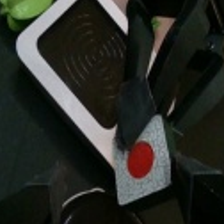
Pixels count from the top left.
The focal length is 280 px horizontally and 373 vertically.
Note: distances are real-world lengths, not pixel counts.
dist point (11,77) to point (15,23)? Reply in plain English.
Going straight from point (11,77) to point (15,23) covers 0.045 meters.

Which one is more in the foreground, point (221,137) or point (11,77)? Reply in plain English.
Point (221,137) and point (11,77) differ in depth, and the closer of them is point (11,77).

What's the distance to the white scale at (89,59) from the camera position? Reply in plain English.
The range from the camera to the white scale at (89,59) is 0.307 meters.

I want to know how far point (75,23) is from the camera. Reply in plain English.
Point (75,23) appears at a camera distance of 0.316 meters.

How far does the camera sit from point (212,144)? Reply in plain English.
Point (212,144) appears at a camera distance of 0.394 meters.

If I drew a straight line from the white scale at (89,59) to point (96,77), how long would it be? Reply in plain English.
From the white scale at (89,59) to point (96,77) it is 0.018 meters.

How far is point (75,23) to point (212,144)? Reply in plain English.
The actual distance between point (75,23) and point (212,144) is close to 0.226 meters.

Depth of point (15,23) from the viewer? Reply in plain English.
The photo places point (15,23) at a depth of 0.302 meters.

